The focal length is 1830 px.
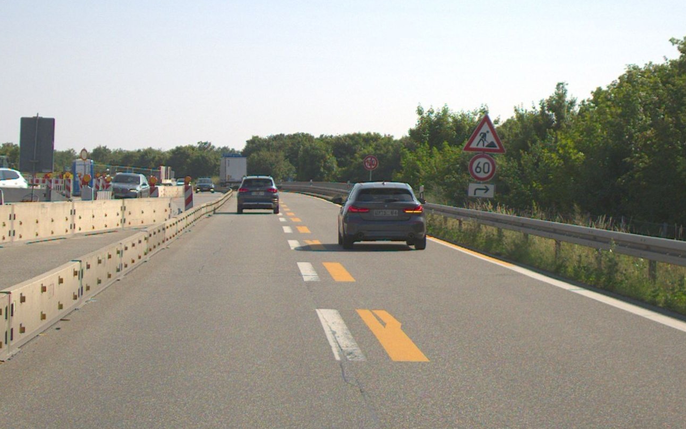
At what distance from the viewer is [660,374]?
561 inches

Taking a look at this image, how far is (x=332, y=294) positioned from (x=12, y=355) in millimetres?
9261

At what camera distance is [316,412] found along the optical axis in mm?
11643

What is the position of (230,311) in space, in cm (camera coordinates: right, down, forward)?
(-124, 105, 2002)

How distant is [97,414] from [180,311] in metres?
8.71

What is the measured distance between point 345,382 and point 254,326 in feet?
15.5

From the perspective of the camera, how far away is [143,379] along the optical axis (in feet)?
43.7

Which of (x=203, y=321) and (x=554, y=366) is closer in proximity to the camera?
(x=554, y=366)

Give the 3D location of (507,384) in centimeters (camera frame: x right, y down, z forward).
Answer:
(119, 123, 1331)

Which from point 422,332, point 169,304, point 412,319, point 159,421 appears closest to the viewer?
point 159,421

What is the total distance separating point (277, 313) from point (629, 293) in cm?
646

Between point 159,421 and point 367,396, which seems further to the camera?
point 367,396

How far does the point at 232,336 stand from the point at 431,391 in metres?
4.40

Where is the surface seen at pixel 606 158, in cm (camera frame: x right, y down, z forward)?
(720, -153, 5023)

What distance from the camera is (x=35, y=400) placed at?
12033mm

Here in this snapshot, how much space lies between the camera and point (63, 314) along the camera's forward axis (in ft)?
55.5

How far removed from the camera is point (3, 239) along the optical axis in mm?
36671

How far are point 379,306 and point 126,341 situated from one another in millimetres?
5164

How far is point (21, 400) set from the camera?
39.1ft

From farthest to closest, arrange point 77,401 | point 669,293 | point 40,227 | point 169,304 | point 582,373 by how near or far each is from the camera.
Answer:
point 40,227
point 669,293
point 169,304
point 582,373
point 77,401

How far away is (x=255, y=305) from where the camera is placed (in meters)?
20.9

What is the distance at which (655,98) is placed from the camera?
156 feet

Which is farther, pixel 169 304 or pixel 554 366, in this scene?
pixel 169 304
